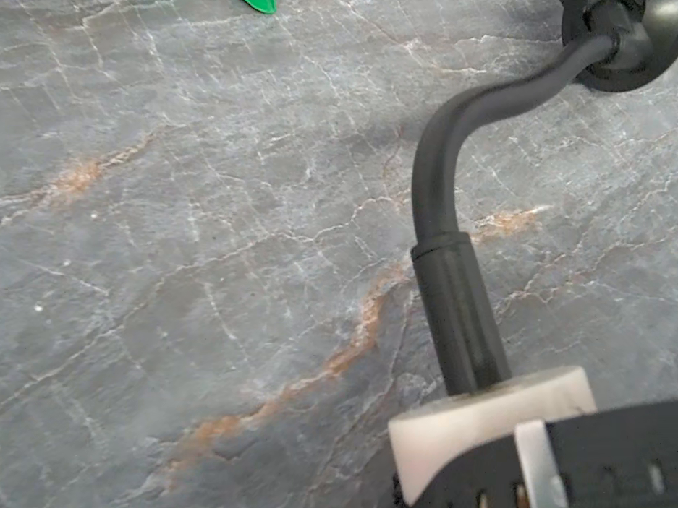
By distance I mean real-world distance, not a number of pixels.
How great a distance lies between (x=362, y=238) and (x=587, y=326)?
9.7 centimetres

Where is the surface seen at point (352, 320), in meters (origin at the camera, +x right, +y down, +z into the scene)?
(0.006, 0.023, 0.175)

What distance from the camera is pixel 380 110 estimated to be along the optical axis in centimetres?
22.5

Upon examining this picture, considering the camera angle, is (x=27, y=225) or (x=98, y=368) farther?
(x=27, y=225)

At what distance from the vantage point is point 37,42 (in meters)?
0.218

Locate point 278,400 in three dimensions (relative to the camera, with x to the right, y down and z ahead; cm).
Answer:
(-1.9, 4.5, 15.9)

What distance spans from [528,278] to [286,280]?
9.7cm

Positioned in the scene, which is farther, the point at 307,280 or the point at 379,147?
the point at 379,147

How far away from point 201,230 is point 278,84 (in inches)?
2.99

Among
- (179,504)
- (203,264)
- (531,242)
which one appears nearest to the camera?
(179,504)

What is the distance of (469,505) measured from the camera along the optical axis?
74 millimetres

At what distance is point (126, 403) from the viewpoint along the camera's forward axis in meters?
0.155

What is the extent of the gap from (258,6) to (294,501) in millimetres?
202

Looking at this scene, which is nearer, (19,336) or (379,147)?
(19,336)

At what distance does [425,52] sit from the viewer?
24.8 centimetres

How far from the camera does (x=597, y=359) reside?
177mm

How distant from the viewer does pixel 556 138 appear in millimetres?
232

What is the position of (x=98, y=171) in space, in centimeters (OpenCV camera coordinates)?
(-8.5, -2.7, 19.3)

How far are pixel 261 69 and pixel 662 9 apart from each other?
0.190 metres

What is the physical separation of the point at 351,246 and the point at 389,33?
0.119 meters

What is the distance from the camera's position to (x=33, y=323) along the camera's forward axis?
164mm

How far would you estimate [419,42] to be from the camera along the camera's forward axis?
25.0 centimetres

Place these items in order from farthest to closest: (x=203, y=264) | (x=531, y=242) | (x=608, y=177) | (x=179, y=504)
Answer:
1. (x=608, y=177)
2. (x=531, y=242)
3. (x=203, y=264)
4. (x=179, y=504)
